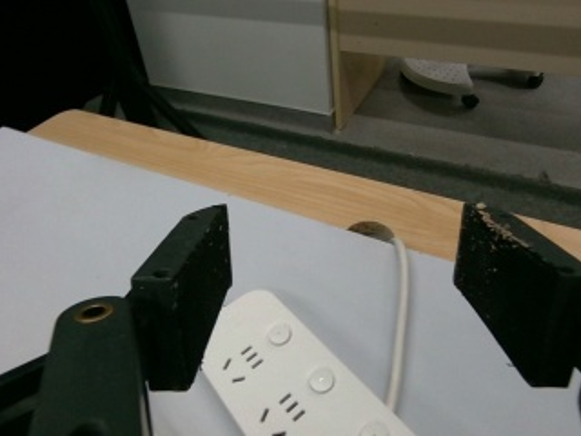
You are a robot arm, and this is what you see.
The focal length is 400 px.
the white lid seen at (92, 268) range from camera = no white lid in this image
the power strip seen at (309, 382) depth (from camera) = 228mm
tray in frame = nope
